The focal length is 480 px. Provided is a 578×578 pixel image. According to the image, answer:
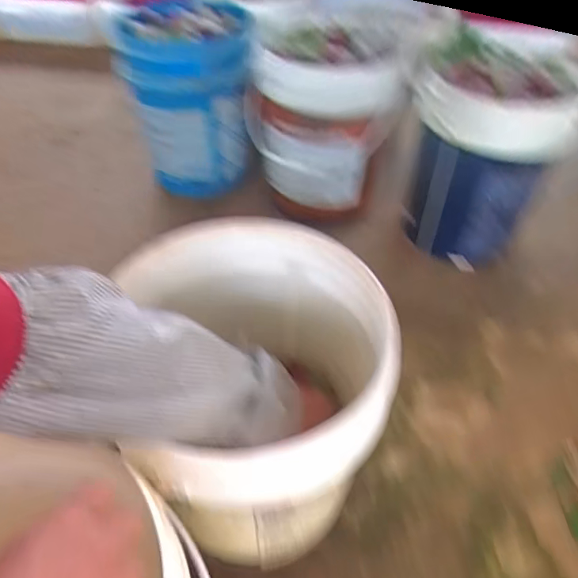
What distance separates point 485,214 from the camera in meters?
1.000

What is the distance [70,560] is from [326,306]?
0.416 metres

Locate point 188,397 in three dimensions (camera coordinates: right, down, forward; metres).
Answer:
(-0.080, 0.087, 0.385)

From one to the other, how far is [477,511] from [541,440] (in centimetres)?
17.2

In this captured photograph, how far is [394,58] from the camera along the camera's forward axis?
90.3 cm

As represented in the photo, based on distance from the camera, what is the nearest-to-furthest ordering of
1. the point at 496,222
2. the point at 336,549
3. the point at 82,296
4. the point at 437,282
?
the point at 82,296
the point at 336,549
the point at 496,222
the point at 437,282

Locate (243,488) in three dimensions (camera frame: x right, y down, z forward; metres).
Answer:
(-0.038, 0.165, 0.398)

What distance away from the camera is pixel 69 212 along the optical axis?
4.033 feet

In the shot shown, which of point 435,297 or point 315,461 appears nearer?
point 315,461

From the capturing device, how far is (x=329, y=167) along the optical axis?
99.9 centimetres

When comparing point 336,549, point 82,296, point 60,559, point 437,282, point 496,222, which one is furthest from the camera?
point 437,282

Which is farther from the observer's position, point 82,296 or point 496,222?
point 496,222

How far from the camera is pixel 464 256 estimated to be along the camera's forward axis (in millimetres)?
1068

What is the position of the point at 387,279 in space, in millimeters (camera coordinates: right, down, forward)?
(239, -22, 1163)

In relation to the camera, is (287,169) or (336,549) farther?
(287,169)

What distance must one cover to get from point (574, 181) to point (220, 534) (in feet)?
3.510

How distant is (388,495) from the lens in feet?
2.296

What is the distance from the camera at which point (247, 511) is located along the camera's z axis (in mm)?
426

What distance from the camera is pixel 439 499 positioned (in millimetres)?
702

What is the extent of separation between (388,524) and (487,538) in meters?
0.136

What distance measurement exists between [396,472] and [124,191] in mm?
920

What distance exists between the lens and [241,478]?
1.275 ft

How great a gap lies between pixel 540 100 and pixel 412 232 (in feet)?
1.162
